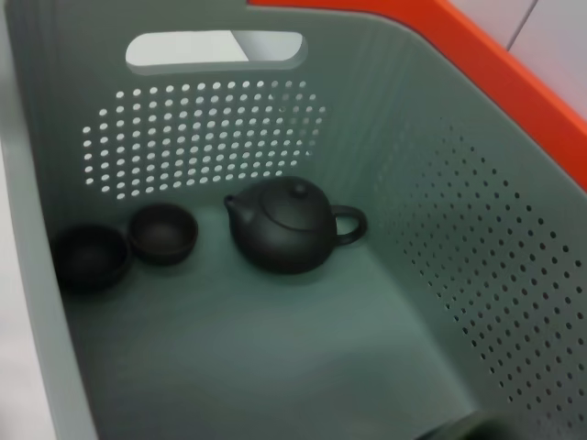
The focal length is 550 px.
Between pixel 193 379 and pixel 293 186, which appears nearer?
pixel 193 379

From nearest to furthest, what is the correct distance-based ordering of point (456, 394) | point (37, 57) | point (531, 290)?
point (37, 57) < point (531, 290) < point (456, 394)

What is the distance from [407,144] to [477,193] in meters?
0.066

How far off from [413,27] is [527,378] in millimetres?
227

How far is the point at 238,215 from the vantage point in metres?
0.393

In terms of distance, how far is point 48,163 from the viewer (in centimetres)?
31.8

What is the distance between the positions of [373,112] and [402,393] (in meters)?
0.195

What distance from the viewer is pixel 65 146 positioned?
1.067 feet

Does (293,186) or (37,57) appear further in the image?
(293,186)

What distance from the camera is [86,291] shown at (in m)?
0.362

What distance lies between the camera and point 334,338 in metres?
0.387

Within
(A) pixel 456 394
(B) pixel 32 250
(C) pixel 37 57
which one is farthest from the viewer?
(A) pixel 456 394

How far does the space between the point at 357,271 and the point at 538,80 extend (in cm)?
19.4

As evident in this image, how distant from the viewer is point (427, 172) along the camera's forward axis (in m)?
0.375

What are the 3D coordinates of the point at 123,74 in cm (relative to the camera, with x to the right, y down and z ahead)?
(-9.9, -8.4, 31.7)

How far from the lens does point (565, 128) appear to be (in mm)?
287

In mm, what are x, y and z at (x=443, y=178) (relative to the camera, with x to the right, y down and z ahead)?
(94, -29, 364)

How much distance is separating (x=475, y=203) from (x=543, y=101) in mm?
75

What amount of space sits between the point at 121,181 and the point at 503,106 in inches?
9.60

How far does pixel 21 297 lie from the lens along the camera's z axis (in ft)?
1.160

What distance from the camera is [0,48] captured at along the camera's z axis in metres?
0.212

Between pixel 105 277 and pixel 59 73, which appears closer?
pixel 59 73

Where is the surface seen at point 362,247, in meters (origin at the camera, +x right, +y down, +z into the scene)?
(0.052, 0.020, 0.449)
